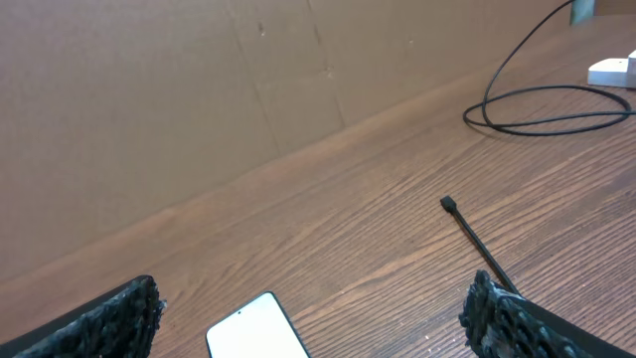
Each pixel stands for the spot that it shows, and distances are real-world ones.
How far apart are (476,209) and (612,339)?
0.162 m

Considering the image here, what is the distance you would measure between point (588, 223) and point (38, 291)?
712 mm

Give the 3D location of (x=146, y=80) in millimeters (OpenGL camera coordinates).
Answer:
(-281, 162, -523)

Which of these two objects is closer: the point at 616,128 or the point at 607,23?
the point at 616,128

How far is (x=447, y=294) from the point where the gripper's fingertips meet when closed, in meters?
0.225

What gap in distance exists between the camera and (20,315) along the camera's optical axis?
44.5 cm

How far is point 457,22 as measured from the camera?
70.0cm

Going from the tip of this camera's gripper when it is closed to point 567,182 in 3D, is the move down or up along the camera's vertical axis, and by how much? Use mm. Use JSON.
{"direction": "up", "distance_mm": 31}

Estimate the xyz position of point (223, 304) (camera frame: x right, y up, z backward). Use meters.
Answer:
(-0.104, -0.135, -0.348)

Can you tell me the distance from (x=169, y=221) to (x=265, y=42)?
13.96 inches

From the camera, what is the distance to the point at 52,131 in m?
0.498

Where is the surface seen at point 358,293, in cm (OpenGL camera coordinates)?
(3.7, -10.9, -30.7)

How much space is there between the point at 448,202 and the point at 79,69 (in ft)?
1.838

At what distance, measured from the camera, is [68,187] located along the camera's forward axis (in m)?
0.531

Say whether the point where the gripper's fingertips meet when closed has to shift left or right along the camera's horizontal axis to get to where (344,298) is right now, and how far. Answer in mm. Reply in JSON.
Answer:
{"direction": "right", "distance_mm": 25}

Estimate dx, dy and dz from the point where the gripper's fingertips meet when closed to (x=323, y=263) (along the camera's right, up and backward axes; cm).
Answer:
(0.6, -5.8, -26.2)

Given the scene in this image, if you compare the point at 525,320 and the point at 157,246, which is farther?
the point at 157,246

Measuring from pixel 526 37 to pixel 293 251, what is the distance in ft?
2.565

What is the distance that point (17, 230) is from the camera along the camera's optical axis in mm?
524

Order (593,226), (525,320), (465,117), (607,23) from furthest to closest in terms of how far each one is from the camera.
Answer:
(607,23) → (465,117) → (593,226) → (525,320)

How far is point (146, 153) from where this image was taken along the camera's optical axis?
1.831ft

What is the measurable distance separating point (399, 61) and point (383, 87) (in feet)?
0.211

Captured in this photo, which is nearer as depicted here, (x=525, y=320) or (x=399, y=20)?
(x=525, y=320)

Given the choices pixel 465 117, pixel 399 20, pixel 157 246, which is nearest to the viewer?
pixel 157 246

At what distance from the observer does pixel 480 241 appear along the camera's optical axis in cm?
31.3

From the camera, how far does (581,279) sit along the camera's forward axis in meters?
0.256

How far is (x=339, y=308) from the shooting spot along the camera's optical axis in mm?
300
